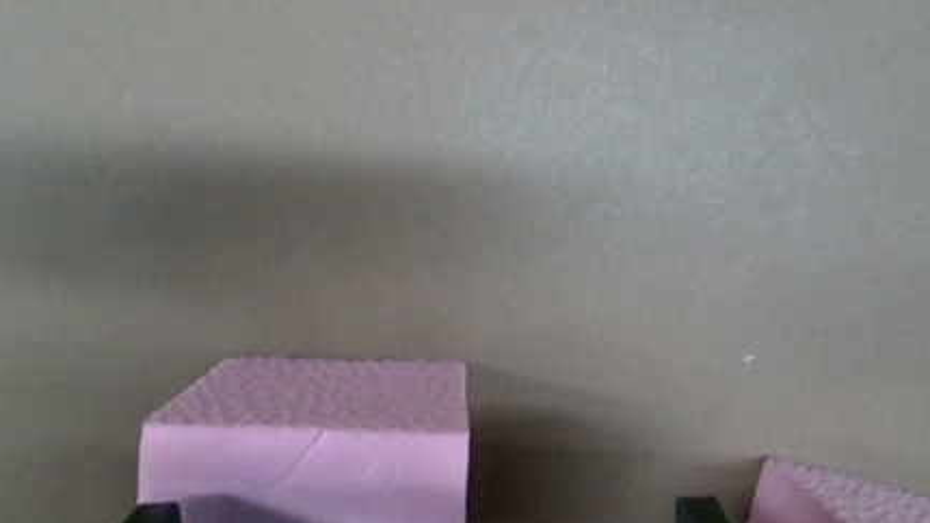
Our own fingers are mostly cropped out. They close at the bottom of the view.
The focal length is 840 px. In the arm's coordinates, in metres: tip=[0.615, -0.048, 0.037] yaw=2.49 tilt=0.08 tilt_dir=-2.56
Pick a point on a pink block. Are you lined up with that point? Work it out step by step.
Pink block: pixel (316, 474)
Where the gripper would land: (432, 511)
Gap right in the picture ~ -0.020 m
Gap up in the picture ~ 0.013 m
Picture right, in the arm's axes = (cos(yaw), sin(yaw)) = (cos(2.49), sin(2.49)) = (-0.795, 0.606)
Picture up, in the arm's axes = (-sin(yaw), cos(yaw)) = (-0.606, -0.795)
Move = gap right * picture right + gap up * picture up = -0.020 * (-0.795, 0.606) + 0.013 * (-0.606, -0.795) = (0.008, -0.022) m
New position = tip + move = (0.615, -0.048) + (0.008, -0.022) = (0.623, -0.070) m
Length of the move = sqrt(0.008**2 + (-0.022)**2) = 0.023 m
Lined up (within 0.02 m)? 0.023 >= 0.02, so no
